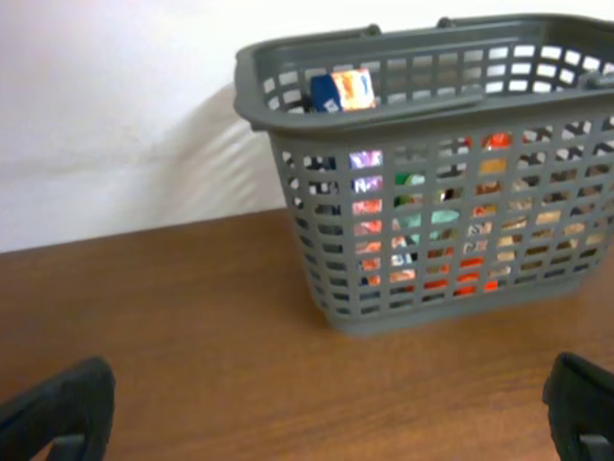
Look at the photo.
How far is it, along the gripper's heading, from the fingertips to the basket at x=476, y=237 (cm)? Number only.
28.7

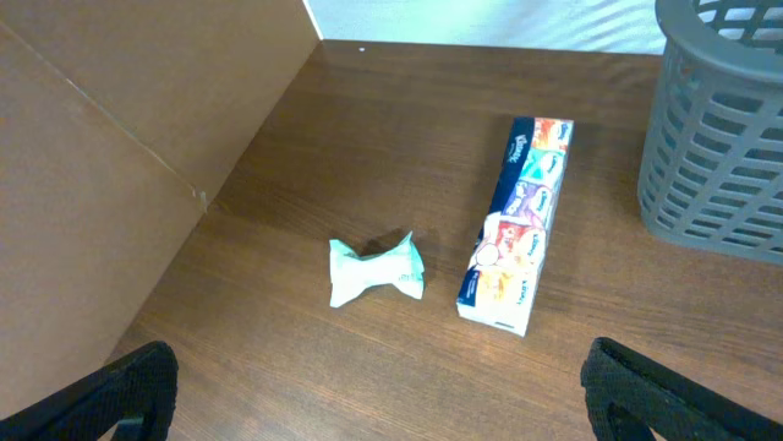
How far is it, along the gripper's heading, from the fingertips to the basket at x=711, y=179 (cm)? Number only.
22.4

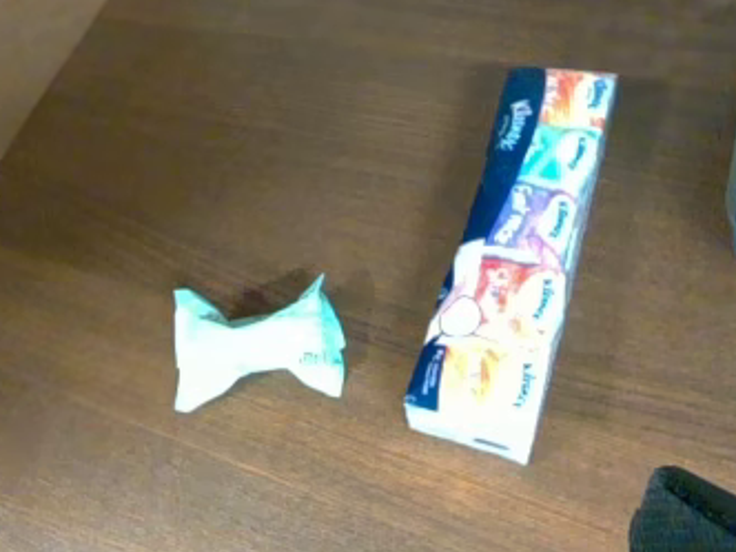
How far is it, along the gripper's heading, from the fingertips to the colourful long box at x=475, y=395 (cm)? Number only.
26.0

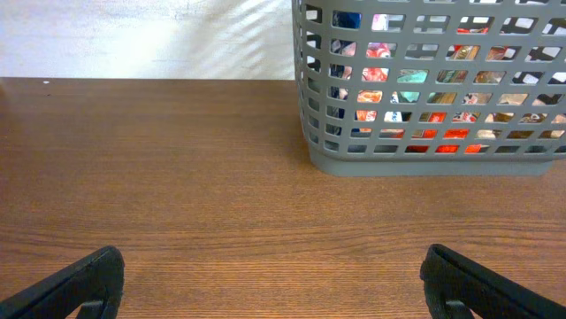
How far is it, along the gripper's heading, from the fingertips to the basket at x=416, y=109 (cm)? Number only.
21.2

